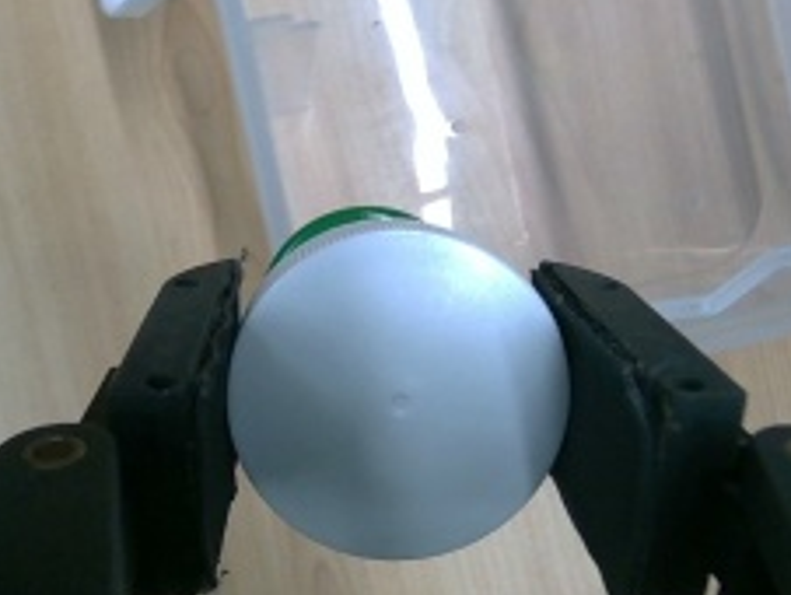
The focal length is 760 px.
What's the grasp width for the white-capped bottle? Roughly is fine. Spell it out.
four centimetres
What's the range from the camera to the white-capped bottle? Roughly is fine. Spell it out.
nine centimetres
